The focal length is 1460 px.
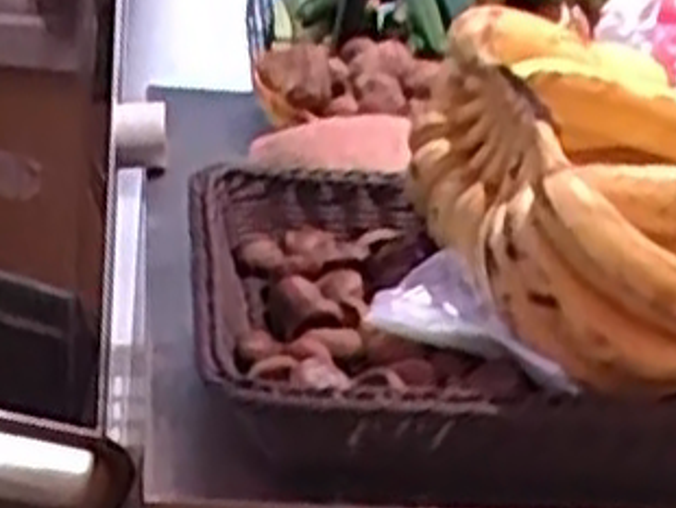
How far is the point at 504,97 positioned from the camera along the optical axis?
897 mm

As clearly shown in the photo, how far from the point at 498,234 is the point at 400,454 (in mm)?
136

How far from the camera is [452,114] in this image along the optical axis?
36.44 inches

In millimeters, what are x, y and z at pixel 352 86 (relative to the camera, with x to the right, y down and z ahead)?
(11, -136, 1202)

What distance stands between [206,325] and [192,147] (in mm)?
362

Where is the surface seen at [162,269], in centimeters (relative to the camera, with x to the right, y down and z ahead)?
(-12.7, 1.1, 105.2)

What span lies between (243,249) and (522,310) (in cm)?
24.7

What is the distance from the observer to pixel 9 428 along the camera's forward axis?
0.986 m

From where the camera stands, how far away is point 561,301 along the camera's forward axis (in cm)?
80.3

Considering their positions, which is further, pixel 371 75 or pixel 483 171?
pixel 371 75

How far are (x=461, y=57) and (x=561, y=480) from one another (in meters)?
0.266

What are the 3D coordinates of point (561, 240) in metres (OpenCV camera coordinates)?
(0.116, -0.006, 0.779)

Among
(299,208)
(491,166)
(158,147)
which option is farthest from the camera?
(158,147)

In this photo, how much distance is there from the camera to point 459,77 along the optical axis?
3.027 feet

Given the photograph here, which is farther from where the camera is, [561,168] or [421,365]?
[421,365]

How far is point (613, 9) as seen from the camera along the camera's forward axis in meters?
1.287

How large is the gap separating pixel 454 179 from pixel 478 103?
49mm

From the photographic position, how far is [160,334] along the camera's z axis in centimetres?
107.0

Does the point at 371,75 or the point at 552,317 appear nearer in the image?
the point at 552,317

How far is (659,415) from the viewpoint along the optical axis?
85.2 centimetres

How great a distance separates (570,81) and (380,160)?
0.183m

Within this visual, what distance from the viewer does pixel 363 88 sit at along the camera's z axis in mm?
1205

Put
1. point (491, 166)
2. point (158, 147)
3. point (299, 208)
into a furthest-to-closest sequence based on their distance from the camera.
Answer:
point (158, 147)
point (299, 208)
point (491, 166)
